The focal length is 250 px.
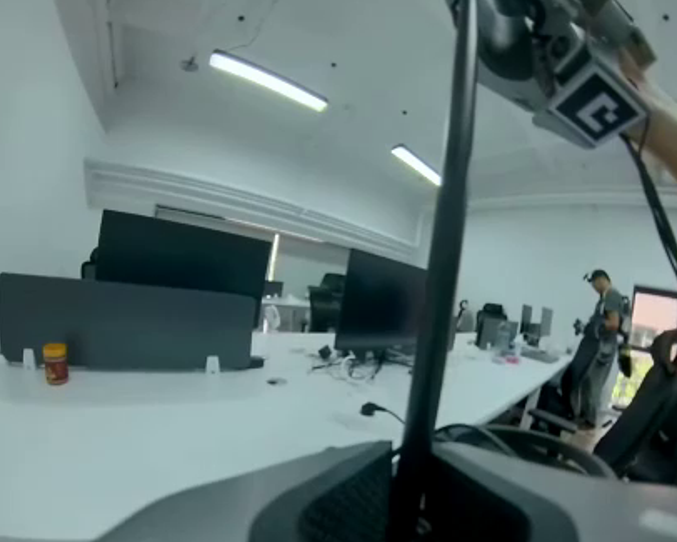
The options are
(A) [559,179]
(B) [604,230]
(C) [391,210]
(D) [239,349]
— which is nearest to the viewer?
(D) [239,349]

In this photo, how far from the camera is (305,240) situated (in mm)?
4607

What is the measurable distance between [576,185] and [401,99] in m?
2.737

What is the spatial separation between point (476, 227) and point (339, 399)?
435.7cm

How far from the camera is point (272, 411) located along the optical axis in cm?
58.1

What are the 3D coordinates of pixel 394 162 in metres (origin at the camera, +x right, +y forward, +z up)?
(0.900, 4.300, 1.917)

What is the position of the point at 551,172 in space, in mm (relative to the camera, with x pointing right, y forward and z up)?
(3125, 3019, 1726)

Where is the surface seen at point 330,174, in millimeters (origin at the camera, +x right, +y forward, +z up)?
(-156, 4292, 1618)

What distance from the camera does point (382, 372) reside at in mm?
960

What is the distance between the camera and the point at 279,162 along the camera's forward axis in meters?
3.896

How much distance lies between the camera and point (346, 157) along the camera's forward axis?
4.359 meters

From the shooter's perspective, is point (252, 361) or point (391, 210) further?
point (391, 210)

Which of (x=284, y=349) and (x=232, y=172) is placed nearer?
(x=284, y=349)

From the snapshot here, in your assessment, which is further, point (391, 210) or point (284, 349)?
point (391, 210)

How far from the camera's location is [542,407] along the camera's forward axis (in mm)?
1251

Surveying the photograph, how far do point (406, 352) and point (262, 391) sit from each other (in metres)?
0.767

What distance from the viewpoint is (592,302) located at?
2242 millimetres

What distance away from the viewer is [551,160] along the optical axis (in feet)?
9.290

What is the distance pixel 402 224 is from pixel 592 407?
4445 millimetres

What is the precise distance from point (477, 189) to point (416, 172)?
115.0cm

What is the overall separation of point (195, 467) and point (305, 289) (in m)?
4.241

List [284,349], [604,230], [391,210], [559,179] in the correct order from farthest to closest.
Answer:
1. [391,210]
2. [559,179]
3. [604,230]
4. [284,349]

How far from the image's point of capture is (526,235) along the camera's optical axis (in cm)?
329.5
